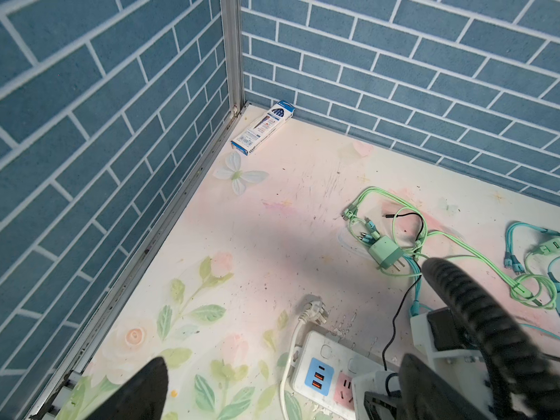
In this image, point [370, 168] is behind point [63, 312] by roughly 0.24 meters.
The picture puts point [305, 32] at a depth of 0.53 meters.
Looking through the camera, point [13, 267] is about 0.26 meters away.
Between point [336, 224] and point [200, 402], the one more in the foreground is point [200, 402].
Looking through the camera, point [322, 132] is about 0.62 meters away.
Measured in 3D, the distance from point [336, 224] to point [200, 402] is 0.36 meters.
